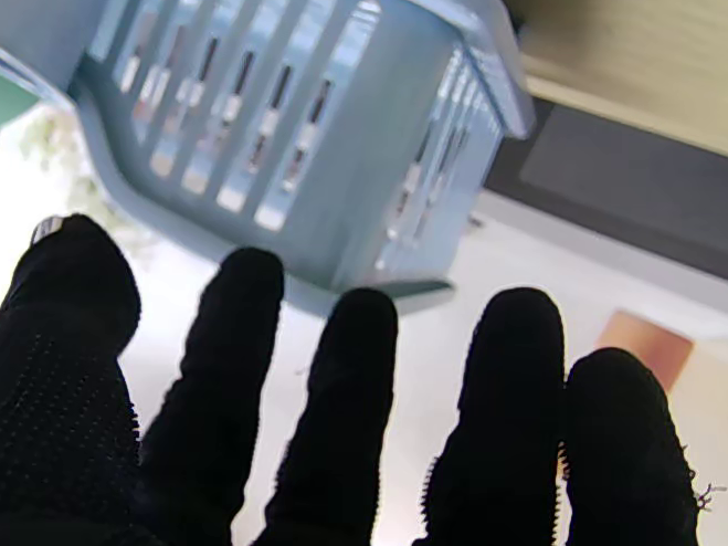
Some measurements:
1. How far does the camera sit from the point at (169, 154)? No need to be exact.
Approx. 27 cm.
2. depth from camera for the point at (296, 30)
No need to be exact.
Approx. 26 cm.
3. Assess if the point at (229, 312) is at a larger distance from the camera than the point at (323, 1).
No.
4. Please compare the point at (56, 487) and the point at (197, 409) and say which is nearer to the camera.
The point at (56, 487).
